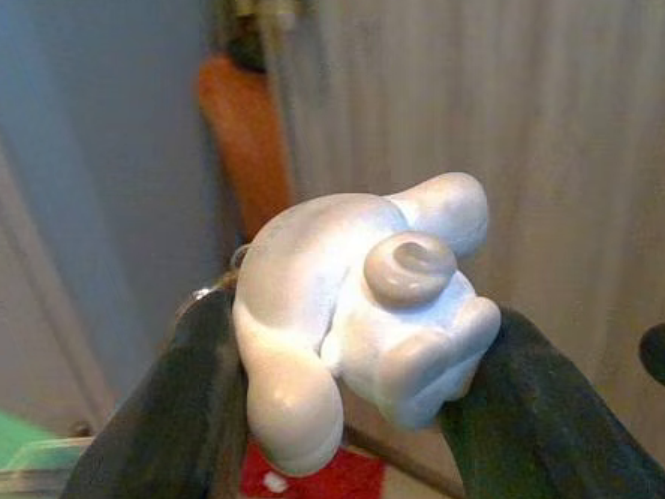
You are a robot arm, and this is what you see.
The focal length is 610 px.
* **the white rubbery key charm at column 364, row 312 camera distance (centimetres):** 8.1
* **the surface at column 208, row 411 camera distance (centimetres):** 6.5
* **the surface at column 595, row 215 camera distance (centimetres):** 59.4
* **the surface at column 611, row 280 camera distance (centimetres):** 61.7
* **the surface at column 417, row 373 camera distance (centimetres):** 7.6
